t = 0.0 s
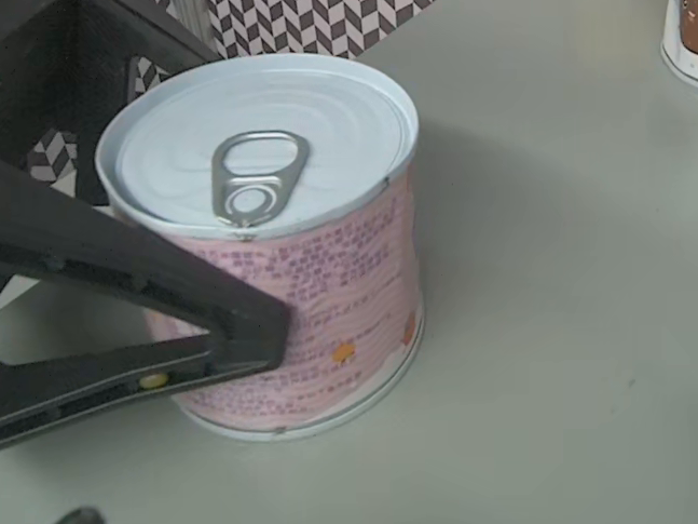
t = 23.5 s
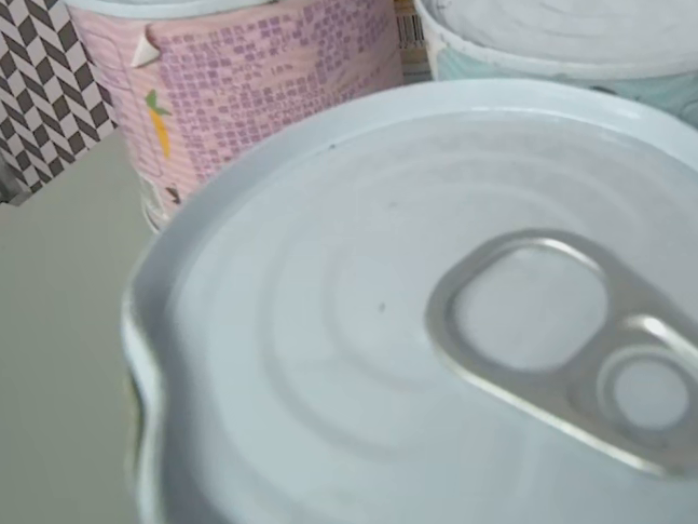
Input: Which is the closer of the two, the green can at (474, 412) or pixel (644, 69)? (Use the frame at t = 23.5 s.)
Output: The green can at (474, 412) is closest.
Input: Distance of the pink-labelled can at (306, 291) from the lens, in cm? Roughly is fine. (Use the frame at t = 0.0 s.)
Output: Roughly 17 cm.
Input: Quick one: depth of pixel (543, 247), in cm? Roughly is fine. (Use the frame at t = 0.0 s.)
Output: That's 22 cm.
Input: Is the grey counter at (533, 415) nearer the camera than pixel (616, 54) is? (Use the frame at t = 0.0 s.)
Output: yes
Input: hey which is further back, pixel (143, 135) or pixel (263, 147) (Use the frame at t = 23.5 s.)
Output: My answer is pixel (143, 135).
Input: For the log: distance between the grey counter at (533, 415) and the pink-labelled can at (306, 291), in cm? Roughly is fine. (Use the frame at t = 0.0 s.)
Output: Roughly 7 cm.
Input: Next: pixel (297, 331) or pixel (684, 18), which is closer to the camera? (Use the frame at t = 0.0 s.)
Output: That's pixel (297, 331).
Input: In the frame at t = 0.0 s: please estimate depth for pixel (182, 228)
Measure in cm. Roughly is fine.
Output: 16 cm.
